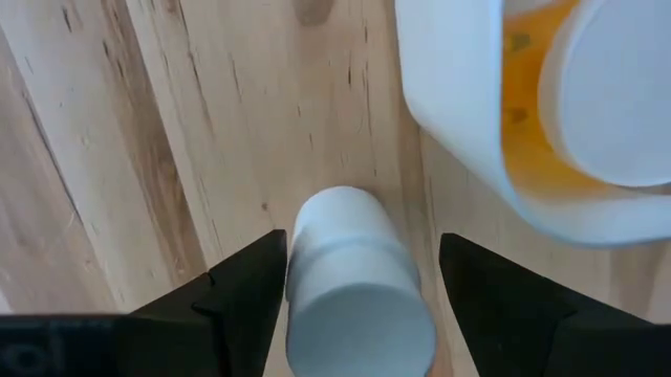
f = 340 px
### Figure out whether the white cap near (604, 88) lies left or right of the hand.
The answer is right.

